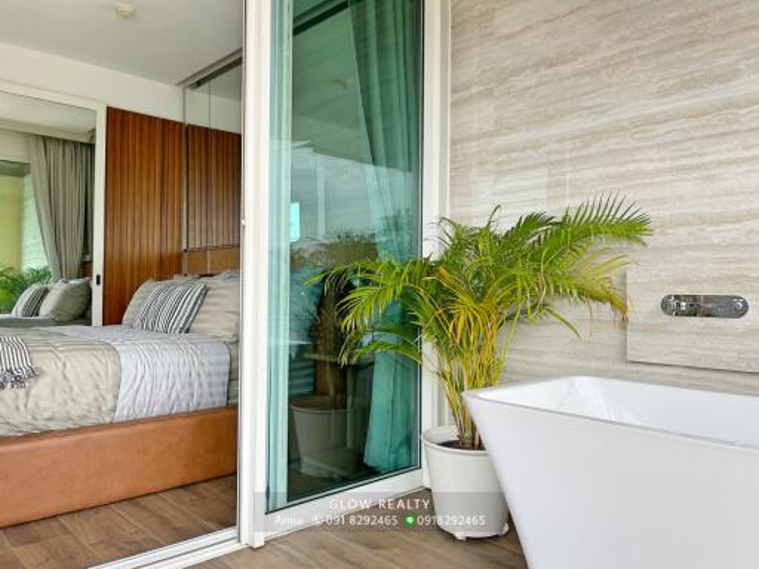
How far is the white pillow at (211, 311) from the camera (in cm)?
313.1
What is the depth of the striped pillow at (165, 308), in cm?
328.9
